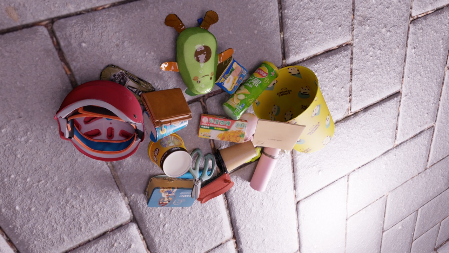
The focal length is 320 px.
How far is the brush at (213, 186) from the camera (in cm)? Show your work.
Opposite edges: (197, 200), (230, 178)
Physical size parallel to the image plane ≈ 14.4 cm
Size in pixels = √((230 − 197)² + (200 − 178)²) = 40 px
Distance = focal length × physical size ÷ size in pixels = 320 × 14.4 ÷ 40 = 115.2 cm
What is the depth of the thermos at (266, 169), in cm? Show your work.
Opposite edges: (273, 148), (256, 190)
Physical size parallel to the image plane ≈ 18.0 cm
Size in pixels = √((273 − 256)² + (190 − 148)²) = 45 px
Distance = focal length × physical size ÷ size in pixels = 320 × 18.0 ÷ 45 = 128.0 cm
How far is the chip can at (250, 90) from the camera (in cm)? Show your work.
Opposite edges: (274, 64), (227, 115)
Physical size parallel to the image plane ≈ 22.7 cm
Size in pixels = √((274 − 227)² + (115 − 64)²) = 69 px
Distance = focal length × physical size ÷ size in pixels = 320 × 22.7 ÷ 69 = 105.3 cm
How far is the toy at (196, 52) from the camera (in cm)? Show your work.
Opposite edges: (207, 11), (207, 93)
Physical size parallel to the image plane ≈ 23.6 cm
Size in pixels = 93 − 11 = 82 px
Distance = focal length × physical size ÷ size in pixels = 320 × 23.6 ÷ 82 = 92.1 cm
